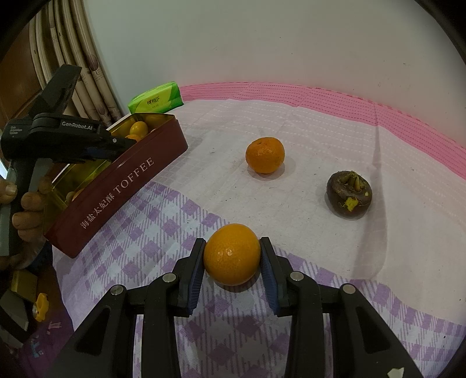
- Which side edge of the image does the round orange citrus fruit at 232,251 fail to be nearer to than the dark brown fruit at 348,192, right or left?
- Right.
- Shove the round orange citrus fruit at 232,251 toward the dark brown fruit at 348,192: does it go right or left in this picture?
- Right.
